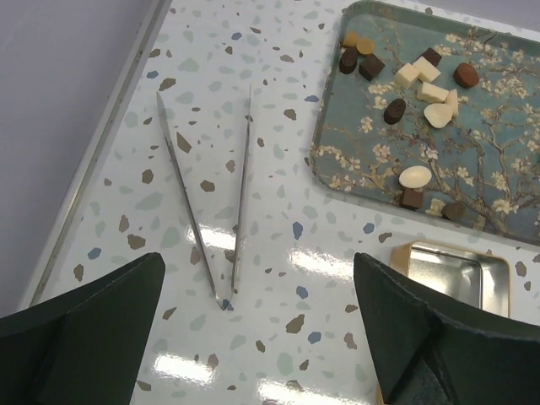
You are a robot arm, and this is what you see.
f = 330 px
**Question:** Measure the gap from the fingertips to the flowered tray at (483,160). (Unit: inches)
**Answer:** The straight-line distance between the gripper tips and the flowered tray is 16.2 in.

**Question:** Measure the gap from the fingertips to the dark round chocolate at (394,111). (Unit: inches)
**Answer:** The straight-line distance between the gripper tips and the dark round chocolate at (394,111) is 14.2 in.

